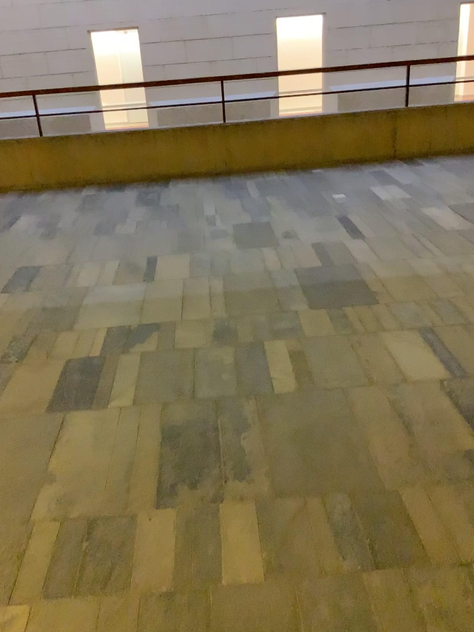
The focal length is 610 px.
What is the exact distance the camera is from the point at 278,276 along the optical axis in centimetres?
362

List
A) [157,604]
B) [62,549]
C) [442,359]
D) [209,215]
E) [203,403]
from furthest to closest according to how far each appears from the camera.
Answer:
[209,215] → [442,359] → [203,403] → [62,549] → [157,604]

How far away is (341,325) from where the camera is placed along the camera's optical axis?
2.99 m

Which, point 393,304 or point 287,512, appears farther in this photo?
point 393,304

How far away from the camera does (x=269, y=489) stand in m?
1.97

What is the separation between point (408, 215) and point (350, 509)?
10.3 feet

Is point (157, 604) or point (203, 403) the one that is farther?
point (203, 403)

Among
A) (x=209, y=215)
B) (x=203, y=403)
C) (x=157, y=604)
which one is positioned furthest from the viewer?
(x=209, y=215)

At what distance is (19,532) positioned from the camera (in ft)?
6.08

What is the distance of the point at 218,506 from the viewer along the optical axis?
1.91 m

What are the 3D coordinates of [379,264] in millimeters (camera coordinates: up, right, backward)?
(310, 856, -3686)

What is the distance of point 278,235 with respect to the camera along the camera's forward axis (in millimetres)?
4317

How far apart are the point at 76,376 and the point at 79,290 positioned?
1.05m

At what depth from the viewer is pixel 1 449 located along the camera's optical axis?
2.24 m

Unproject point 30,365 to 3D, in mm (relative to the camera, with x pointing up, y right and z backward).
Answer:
(-228, -954, -2813)

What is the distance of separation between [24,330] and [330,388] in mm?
1638

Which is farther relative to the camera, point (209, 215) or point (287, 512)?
point (209, 215)

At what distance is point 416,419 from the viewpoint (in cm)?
225

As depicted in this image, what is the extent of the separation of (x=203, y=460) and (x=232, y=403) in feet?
1.21

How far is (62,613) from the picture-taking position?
1587mm

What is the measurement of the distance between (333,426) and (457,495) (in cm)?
51

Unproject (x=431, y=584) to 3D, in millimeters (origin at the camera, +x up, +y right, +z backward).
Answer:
(-693, 501, -1607)

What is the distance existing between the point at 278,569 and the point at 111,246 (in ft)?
10.0
